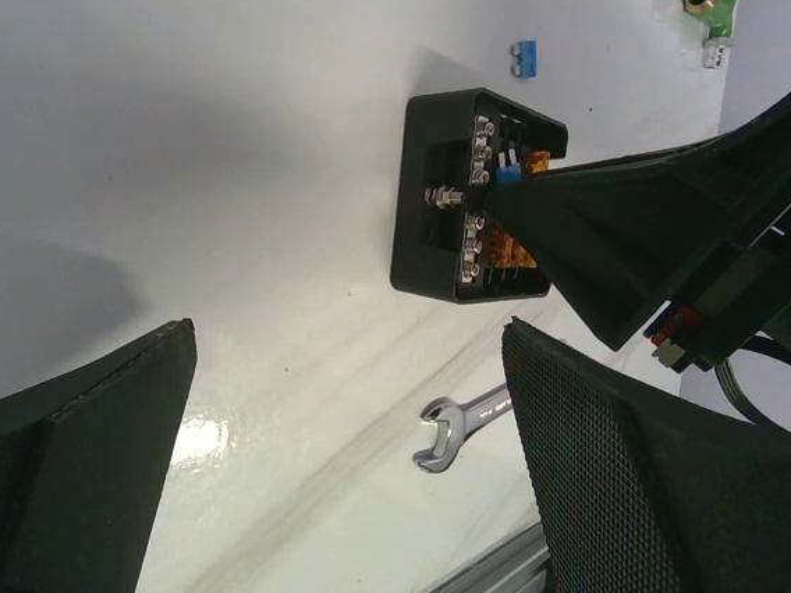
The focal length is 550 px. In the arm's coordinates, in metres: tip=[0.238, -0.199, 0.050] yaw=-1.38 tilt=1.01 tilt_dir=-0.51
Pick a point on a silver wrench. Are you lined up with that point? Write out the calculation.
Silver wrench: pixel (457, 422)
Spot straight below the gripper: (235, 300)
Error right in the image ≈ 0.125 m
Error up in the image ≈ -0.085 m
Image right, in the arm's axes = (cos(yaw), sin(yaw)) = (cos(-1.38), sin(-1.38)) = (0.190, -0.982)
Image up, in the arm's axes = (-sin(yaw), cos(yaw)) = (0.982, 0.190)
Move = error right * image right + error up * image up = 0.125 * (0.190, -0.982) + (-0.085) * (0.982, 0.190) = (-0.060, -0.139) m
New position = tip + move = (0.238, -0.199) + (-0.060, -0.139) = (0.178, -0.338) m
Distance to move = sqrt((-0.060)^2 + (-0.139)^2) = 0.151 m
Lined up (within 0.02 m)? 0.151 >= 0.02, so no
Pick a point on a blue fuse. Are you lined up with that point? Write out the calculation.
Blue fuse: pixel (525, 49)
Spot straight below the gripper: (235, 300)
Error right in the image ≈ 0.181 m
Error up in the image ≈ 0.105 m
Image right, in the arm's axes = (cos(yaw), sin(yaw)) = (cos(-1.38), sin(-1.38)) = (0.190, -0.982)
Image up, in the arm's axes = (-sin(yaw), cos(yaw)) = (0.982, 0.190)
Move = error right * image right + error up * image up = 0.181 * (0.190, -0.982) + 0.105 * (0.982, 0.190) = (0.137, -0.158) m
New position = tip + move = (0.238, -0.199) + (0.137, -0.158) = (0.375, -0.357) m
Distance to move = sqrt(0.137^2 + (-0.158)^2) = 0.209 m
Lined up (within 0.02 m)? 0.209 >= 0.02, so no
